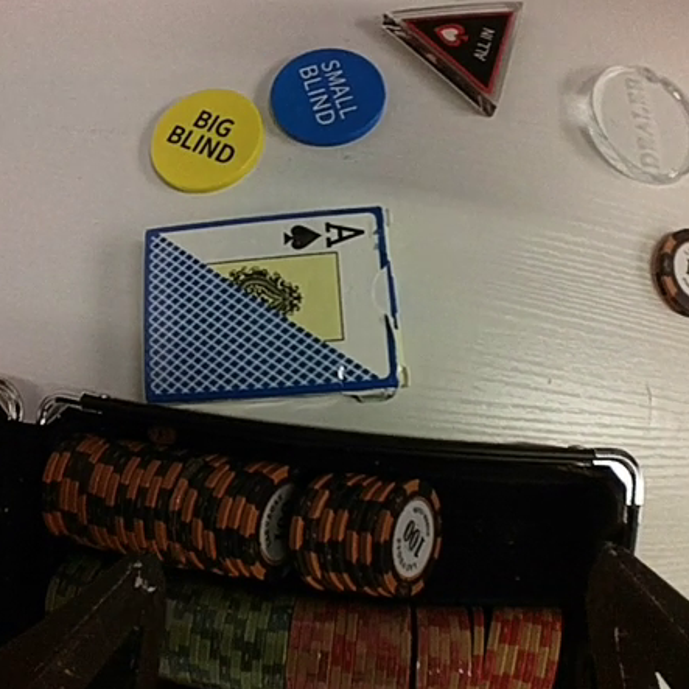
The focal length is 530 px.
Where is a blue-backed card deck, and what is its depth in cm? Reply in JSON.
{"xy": [271, 307], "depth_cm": 18.0}
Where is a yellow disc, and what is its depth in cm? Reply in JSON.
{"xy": [209, 140], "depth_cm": 20.8}
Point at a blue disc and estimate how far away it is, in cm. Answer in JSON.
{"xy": [328, 94], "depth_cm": 21.4}
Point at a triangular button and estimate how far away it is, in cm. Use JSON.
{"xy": [464, 39], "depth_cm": 22.1}
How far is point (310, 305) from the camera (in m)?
0.180
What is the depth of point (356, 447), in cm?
15.8
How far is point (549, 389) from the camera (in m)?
0.199
